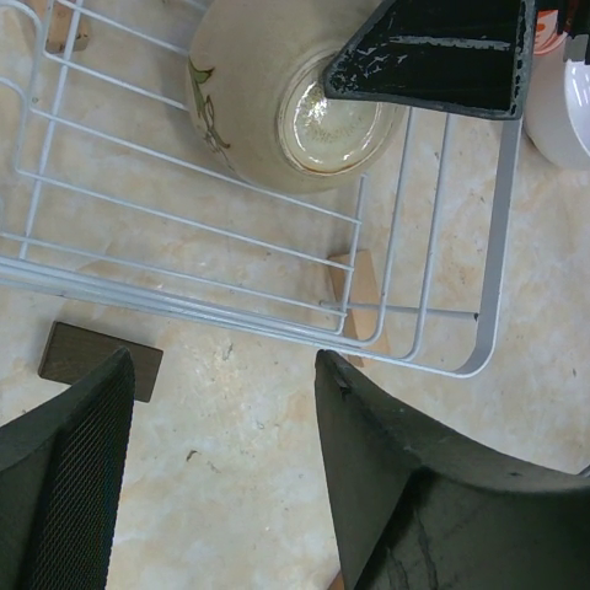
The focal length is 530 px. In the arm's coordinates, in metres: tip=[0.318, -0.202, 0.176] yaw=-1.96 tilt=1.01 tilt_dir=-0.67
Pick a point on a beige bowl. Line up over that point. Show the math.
Beige bowl: at (298, 141)
Where the gripper would land: (106, 351)
Offset right in the picture ≈ 0.064 m
Offset up in the picture ≈ 0.097 m
Picture right, in the arm's axes = (cos(yaw), sin(yaw)) = (cos(-1.96), sin(-1.96)) = (-0.379, -0.925)
Picture up, in the arm's axes = (-sin(yaw), cos(yaw)) = (0.925, -0.379)
Move = offset right × picture right + offset up × picture up = 0.064 × (-0.379, -0.925) + 0.097 × (0.925, -0.379) = (0.065, -0.096) m
Goal = tip + move = (0.318, -0.202) + (0.065, -0.096) = (0.383, -0.298) m
Distance to move = √(0.065² + (-0.096)²) = 0.116 m
Lined up to begin with (within 0.02 m)? 0.116 ≥ 0.02, so no
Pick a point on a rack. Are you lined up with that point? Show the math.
Rack: at (164, 245)
Where the gripper would land: (106, 351)
Offset right in the picture ≈ 0.031 m
Offset up in the picture ≈ 0.061 m
Picture right, in the arm's axes = (cos(yaw), sin(yaw)) = (cos(-1.96), sin(-1.96)) = (-0.379, -0.925)
Picture up, in the arm's axes = (-sin(yaw), cos(yaw)) = (0.925, -0.379)
Move = offset right × picture right + offset up × picture up = 0.031 × (-0.379, -0.925) + 0.061 × (0.925, -0.379) = (0.045, -0.052) m
Goal = tip + move = (0.318, -0.202) + (0.045, -0.052) = (0.363, -0.254) m
Distance to move = √(0.045² + (-0.052)²) = 0.069 m
Lined up (within 0.02 m)? 0.069 ≥ 0.02, so no
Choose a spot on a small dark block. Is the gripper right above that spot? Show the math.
Small dark block: at (80, 347)
Where the gripper would land: (106, 351)
Offset right in the picture ≈ -0.016 m
Offset up in the picture ≈ 0.002 m
Picture right, in the arm's axes = (cos(yaw), sin(yaw)) = (cos(-1.96), sin(-1.96)) = (-0.379, -0.925)
Picture up, in the arm's axes = (-sin(yaw), cos(yaw)) = (0.925, -0.379)
Move = offset right × picture right + offset up × picture up = -0.016 × (-0.379, -0.925) + 0.002 × (0.925, -0.379) = (0.008, 0.014) m
Goal = tip + move = (0.318, -0.202) + (0.008, 0.014) = (0.326, -0.188) m
Distance to move = √(0.008² + 0.014²) = 0.016 m
Lined up (within 0.02 m)? 0.016 < 0.02, so yes
